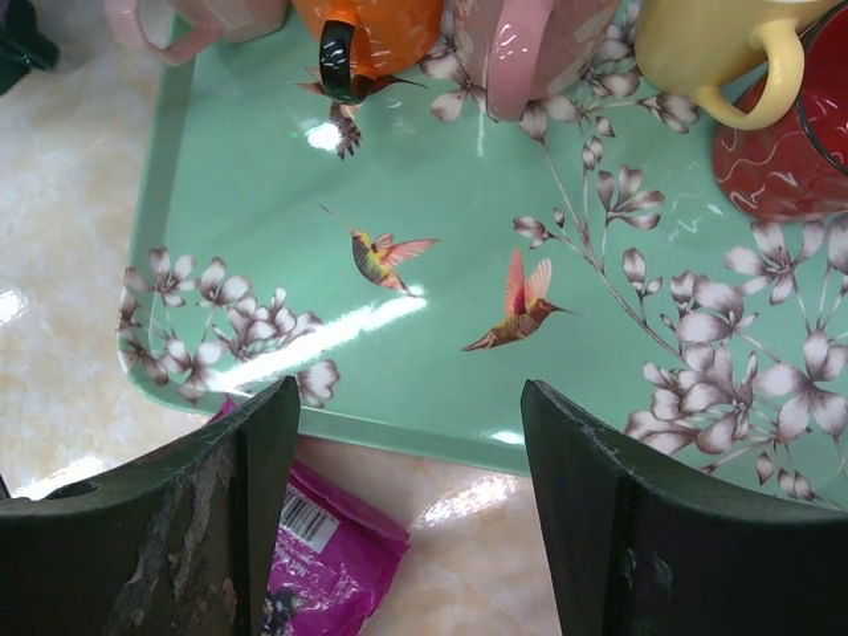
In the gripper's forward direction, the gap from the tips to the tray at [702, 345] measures 103 mm.
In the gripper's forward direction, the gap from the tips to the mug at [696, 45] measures 180 mm.
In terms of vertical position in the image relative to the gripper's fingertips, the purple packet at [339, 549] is further down.
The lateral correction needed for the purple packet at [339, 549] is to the left.
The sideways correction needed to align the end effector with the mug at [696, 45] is 135 mm right.
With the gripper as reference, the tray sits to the right.
